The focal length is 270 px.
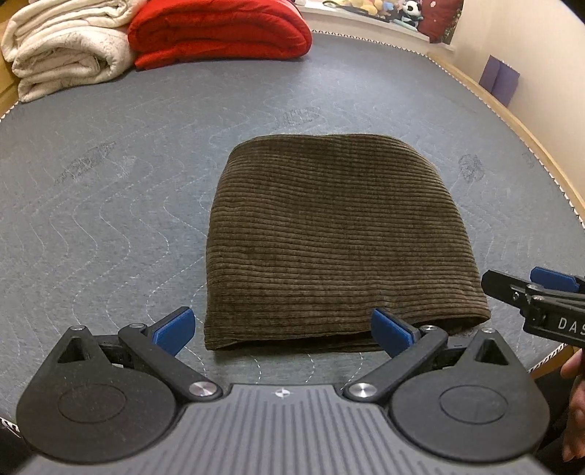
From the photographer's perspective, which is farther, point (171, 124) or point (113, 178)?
point (171, 124)

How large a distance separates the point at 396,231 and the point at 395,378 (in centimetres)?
22.0

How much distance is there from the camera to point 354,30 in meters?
1.058

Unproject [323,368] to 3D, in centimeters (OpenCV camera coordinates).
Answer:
(3.3, 11.1, 22.4)

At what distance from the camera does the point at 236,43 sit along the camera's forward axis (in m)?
0.636

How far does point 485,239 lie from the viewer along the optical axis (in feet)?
1.157

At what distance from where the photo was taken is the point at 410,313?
0.734ft

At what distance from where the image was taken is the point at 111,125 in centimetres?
43.8

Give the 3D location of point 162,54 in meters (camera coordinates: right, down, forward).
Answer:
(-0.375, -0.574, 0.614)

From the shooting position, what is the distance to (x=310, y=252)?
0.795 ft

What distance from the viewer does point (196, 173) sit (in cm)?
36.4

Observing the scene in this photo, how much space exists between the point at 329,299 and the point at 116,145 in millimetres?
444

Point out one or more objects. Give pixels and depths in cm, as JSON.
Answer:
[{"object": "mattress", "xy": [110, 219], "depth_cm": 30.3}, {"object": "folded pants", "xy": [340, 241], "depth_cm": 25.3}]

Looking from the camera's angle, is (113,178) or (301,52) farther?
(301,52)

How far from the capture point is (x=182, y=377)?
6.6 cm

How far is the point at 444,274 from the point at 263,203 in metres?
0.197

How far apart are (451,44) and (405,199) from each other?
5.519ft

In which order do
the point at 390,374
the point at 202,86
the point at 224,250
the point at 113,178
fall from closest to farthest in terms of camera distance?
the point at 390,374, the point at 224,250, the point at 113,178, the point at 202,86
